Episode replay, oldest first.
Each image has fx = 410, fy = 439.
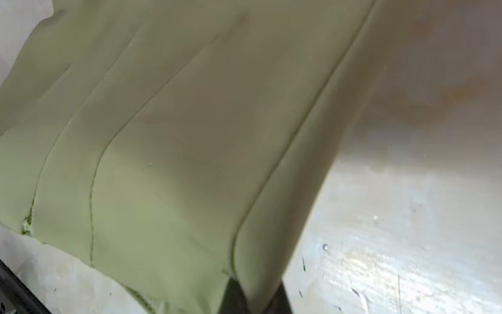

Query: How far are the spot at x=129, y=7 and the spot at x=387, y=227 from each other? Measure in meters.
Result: Looks like 0.200 m.
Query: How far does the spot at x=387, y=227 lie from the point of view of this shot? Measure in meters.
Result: 0.187 m or so.
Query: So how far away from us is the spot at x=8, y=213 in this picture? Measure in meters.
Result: That's 0.233 m.
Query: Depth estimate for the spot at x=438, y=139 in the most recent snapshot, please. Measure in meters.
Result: Roughly 0.166 m from the viewpoint.
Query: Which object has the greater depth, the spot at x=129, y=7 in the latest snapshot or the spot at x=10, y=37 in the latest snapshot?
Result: The spot at x=10, y=37 in the latest snapshot is further.
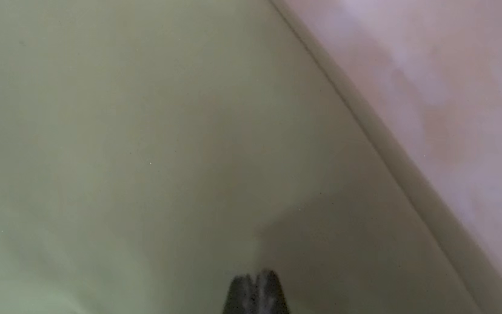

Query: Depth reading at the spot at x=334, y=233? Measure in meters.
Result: 0.105 m, roughly.
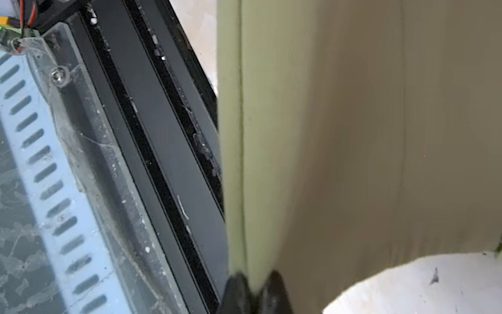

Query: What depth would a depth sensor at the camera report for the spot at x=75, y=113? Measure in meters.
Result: It's about 0.249 m away.
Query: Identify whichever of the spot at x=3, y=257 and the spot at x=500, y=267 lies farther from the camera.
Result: Looks like the spot at x=3, y=257.
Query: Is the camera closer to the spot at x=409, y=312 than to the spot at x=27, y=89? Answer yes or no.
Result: yes
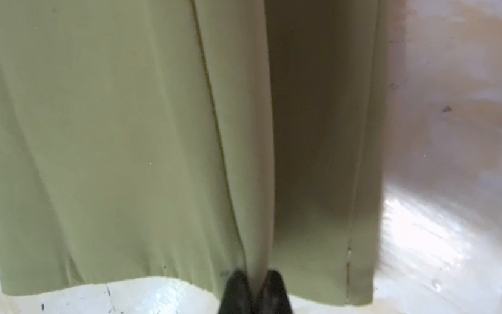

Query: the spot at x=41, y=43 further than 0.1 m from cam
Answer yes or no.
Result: yes
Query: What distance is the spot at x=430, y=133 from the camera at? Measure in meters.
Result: I'd say 0.121 m.
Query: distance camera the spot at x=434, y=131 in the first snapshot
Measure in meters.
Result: Its depth is about 0.166 m.
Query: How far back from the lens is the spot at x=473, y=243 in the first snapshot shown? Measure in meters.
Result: It's roughly 0.164 m from the lens.
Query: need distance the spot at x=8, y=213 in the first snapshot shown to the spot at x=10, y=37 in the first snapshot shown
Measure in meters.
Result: My estimate is 0.386 m.
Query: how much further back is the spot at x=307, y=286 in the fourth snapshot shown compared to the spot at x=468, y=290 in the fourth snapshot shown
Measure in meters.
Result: Estimated 0.022 m.
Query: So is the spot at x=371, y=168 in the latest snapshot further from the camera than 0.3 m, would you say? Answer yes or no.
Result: no
